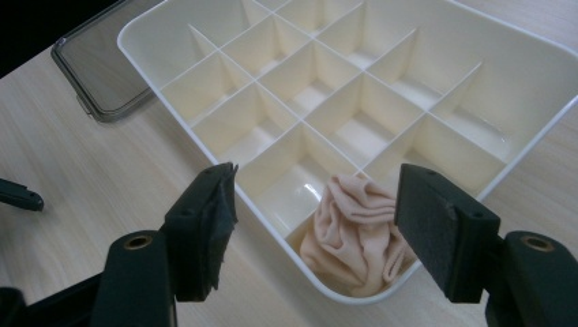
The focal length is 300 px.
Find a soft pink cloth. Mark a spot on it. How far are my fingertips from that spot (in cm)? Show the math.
Where the fingertips would meet: at (311, 180), depth: about 11.2 cm
Soft pink cloth: at (357, 236), depth: about 16.5 cm
Forward = object depth - fingertip depth = 16.5 - 11.2 = 5.3 cm
Right of the fingertips: about 3.0 cm
Down from the fingertips: about 3.4 cm
Distance = sqrt(forward^2 + right^2 + down^2) = sqrt(5.3^2 + 3.0^2 + 3.4^2) = 7.0 cm
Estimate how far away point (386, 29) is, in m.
0.273
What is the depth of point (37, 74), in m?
0.376
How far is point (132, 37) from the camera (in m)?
0.259
